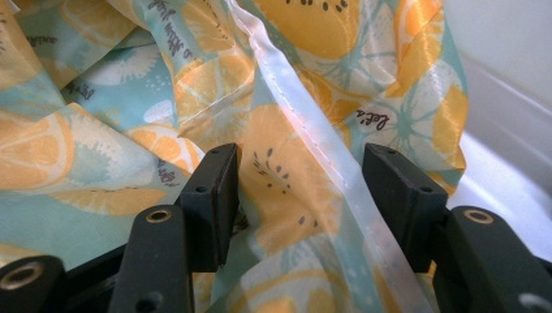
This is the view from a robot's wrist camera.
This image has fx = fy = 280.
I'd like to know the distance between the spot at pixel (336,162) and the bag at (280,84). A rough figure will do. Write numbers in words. Two centimetres
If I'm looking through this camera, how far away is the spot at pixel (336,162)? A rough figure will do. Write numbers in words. Six centimetres
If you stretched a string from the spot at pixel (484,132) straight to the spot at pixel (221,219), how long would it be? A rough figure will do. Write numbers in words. Twelve centimetres
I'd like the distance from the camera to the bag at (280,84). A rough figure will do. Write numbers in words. Seven centimetres
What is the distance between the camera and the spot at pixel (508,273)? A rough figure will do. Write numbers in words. Four centimetres
